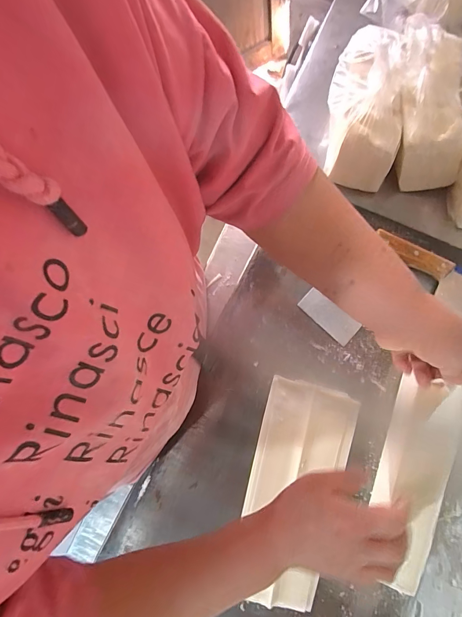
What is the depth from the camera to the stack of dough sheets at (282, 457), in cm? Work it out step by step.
Edges: (318, 385), (264, 607)
Physical size across the line of sight ≈ 28.3 cm
Size in pixels = sqrt((318 - 264)^2 + (607 - 385)^2) = 228 px
Focal length ≈ 350 px
Distance from the camera = focal length * physical size / size in pixels = 350 * 28.3 / 228 = 43.4 cm
